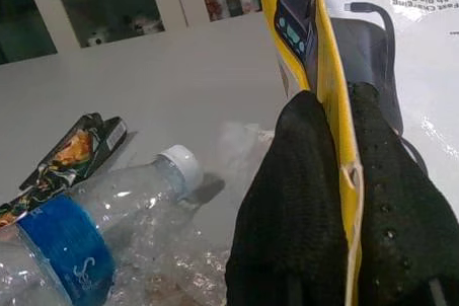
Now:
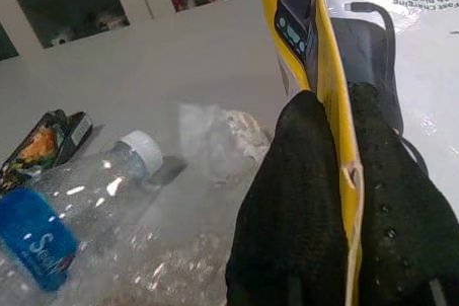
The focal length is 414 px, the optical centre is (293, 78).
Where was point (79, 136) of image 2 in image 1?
[114, 141]
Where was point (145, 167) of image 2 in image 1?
[185, 183]
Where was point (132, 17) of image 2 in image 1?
[167, 23]
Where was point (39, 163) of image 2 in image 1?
[74, 167]
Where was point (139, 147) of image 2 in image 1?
[179, 162]
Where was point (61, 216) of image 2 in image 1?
[97, 228]
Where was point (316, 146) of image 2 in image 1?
on the gripper
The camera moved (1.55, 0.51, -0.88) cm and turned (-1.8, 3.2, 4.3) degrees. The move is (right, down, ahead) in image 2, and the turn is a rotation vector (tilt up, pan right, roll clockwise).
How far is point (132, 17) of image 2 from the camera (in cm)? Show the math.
Match in image 1: (167, 23)
Lens distortion: small
With the camera's turn undone = (167, 23) rotated by (1.8, -3.2, -4.3) degrees = (136, 19)
Parallax in x = 136 - 132 = 4 px, too small to triangulate
Depth ≈ 109.4 cm
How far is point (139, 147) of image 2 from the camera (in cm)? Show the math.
Match in image 1: (179, 162)
Lens distortion: small
With the camera's turn undone = (179, 162) rotated by (1.8, -3.2, -4.3) degrees = (161, 159)
Parallax in x = 161 - 139 = 22 px
Pixels from centre = 161 - 293 = -132 px
Depth = (focal length · move right - pixels from centre · move ahead) / parallax = (414 · 1.55 - (-132) · (-0.88)) / 22 = (641.7 - 116.16) / 22 = 525.54 / 22 = 23.9 cm
